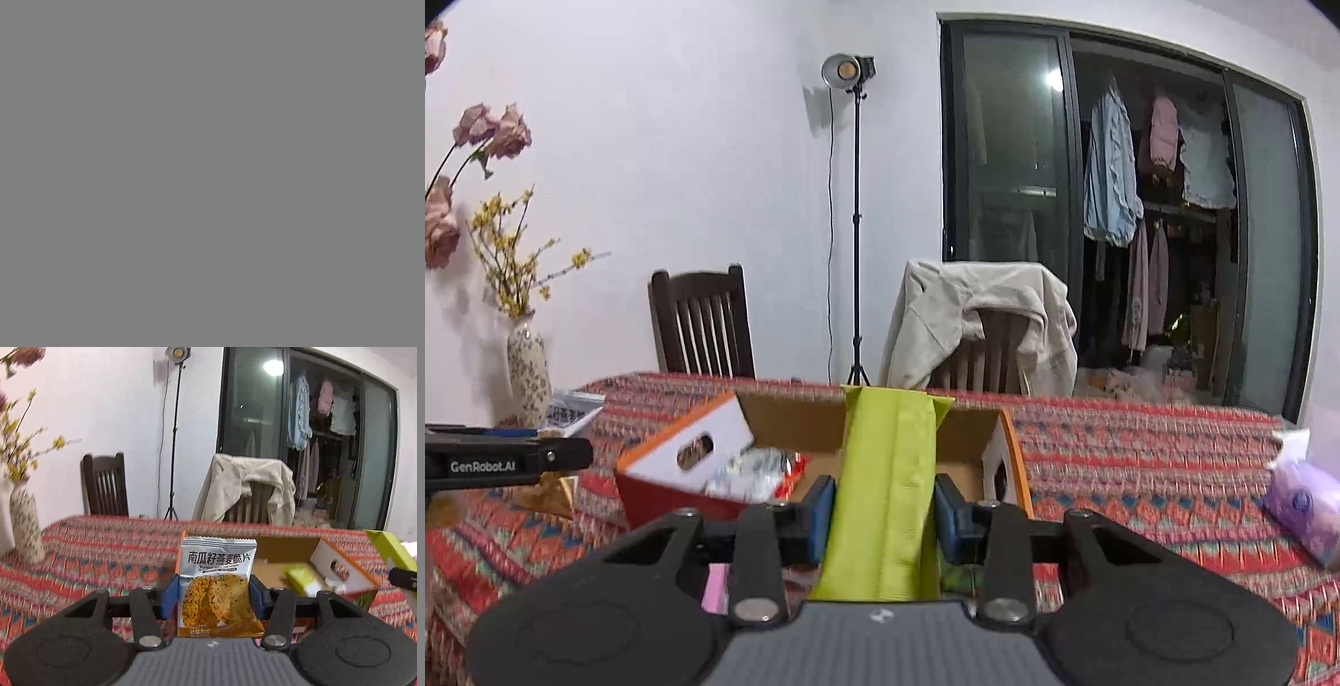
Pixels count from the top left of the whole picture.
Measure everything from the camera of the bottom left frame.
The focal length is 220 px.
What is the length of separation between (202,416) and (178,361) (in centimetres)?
55.1

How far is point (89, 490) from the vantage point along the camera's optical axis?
0.79m

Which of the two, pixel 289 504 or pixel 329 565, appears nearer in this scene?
pixel 329 565

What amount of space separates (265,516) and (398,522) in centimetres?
224.5

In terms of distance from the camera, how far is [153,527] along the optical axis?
64.6 centimetres

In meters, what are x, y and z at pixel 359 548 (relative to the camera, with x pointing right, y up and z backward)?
(0.492, -0.099, -0.571)

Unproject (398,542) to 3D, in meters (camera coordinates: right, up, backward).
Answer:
(0.804, -0.101, -0.640)

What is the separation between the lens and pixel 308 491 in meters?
3.20

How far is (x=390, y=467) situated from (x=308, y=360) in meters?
1.66

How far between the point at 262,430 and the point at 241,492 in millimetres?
1110

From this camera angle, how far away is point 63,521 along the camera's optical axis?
0.62 meters

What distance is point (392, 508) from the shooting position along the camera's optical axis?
2.04 meters

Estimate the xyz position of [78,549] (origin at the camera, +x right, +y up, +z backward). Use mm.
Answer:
(-324, -78, -460)

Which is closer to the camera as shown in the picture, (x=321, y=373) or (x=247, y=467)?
(x=247, y=467)

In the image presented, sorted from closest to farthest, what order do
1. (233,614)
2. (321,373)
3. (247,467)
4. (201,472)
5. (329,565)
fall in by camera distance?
(233,614)
(329,565)
(247,467)
(201,472)
(321,373)

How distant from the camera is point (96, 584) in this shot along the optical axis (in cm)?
34.1

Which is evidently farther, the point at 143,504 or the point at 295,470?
the point at 295,470

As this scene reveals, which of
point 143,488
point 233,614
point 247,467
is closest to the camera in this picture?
point 233,614

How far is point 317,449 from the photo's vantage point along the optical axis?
293.5 cm

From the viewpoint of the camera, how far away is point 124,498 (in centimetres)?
114.4

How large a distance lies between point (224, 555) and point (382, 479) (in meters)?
2.95

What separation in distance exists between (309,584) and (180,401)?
179.3cm

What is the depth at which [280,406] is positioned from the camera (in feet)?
6.13
